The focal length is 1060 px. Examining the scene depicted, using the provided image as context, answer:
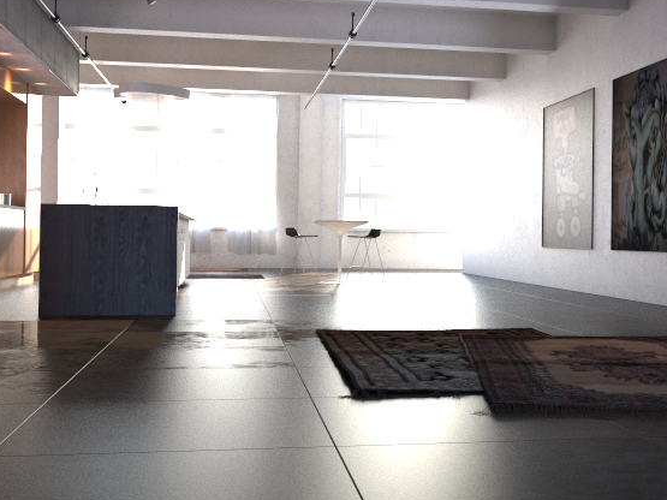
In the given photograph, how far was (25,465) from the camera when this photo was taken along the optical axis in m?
3.40

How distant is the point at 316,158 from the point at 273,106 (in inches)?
58.3

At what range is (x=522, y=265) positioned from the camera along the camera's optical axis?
1698 centimetres

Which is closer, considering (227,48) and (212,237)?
(227,48)

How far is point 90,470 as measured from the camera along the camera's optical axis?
3323 millimetres

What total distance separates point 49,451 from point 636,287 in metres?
9.53

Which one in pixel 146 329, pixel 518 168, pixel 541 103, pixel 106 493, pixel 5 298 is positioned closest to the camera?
pixel 106 493

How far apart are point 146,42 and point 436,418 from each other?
566 inches

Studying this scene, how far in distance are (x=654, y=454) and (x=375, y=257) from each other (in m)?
20.4

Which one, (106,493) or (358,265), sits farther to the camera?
(358,265)

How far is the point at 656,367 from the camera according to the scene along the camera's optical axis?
18.0 feet

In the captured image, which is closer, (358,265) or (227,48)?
(227,48)

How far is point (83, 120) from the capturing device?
22956 millimetres

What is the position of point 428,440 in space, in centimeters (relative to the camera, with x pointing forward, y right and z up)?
(374, 33, -67)

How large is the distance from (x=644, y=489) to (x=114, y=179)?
824 inches

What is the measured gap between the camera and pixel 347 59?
704 inches

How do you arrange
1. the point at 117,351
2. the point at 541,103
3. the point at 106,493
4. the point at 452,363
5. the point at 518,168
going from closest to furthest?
1. the point at 106,493
2. the point at 452,363
3. the point at 117,351
4. the point at 541,103
5. the point at 518,168

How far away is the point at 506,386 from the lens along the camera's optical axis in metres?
4.78

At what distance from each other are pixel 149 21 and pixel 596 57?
6.03 metres

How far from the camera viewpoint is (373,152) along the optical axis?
940 inches

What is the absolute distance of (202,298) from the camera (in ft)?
39.6

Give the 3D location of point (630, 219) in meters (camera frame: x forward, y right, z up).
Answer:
(12.25, 3.49, 0.36)

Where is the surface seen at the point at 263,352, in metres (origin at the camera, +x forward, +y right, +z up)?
(6.56, -0.41, -0.62)
